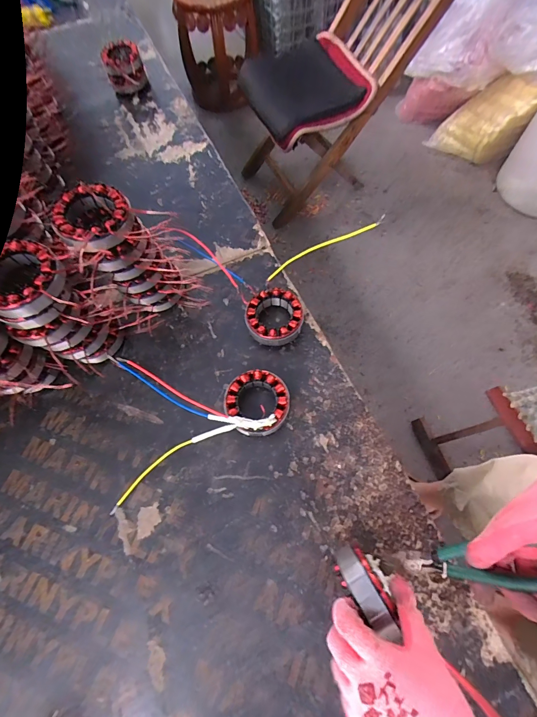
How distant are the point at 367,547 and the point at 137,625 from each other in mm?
284

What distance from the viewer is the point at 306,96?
1.060 m

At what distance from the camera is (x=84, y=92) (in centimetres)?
79.0

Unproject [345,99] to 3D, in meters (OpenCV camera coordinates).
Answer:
(0.235, -0.793, 1.020)

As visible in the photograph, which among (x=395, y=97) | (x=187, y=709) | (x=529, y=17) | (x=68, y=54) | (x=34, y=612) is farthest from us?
(x=395, y=97)

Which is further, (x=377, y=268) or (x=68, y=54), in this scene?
(x=377, y=268)

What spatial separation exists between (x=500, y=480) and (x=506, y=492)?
0.098ft

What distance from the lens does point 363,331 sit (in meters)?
1.131

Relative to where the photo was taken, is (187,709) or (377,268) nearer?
(187,709)

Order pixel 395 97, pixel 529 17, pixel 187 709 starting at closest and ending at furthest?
pixel 187 709, pixel 529 17, pixel 395 97

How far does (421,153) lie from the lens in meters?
1.407

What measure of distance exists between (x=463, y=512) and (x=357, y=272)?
0.842 metres

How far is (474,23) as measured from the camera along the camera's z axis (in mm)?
1100

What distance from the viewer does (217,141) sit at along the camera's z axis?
4.991ft

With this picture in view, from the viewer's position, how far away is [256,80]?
3.540 feet

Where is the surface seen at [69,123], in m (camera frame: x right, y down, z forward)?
(-0.455, -0.537, 0.759)

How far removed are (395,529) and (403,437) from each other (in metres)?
0.635

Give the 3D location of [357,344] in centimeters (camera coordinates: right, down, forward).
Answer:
(29.9, -4.7, 111.3)

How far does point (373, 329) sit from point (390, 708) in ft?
3.254

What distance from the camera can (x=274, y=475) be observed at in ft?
1.460

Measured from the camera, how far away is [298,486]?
43.9 centimetres

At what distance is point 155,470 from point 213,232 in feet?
1.367

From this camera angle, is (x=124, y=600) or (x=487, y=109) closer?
(x=124, y=600)
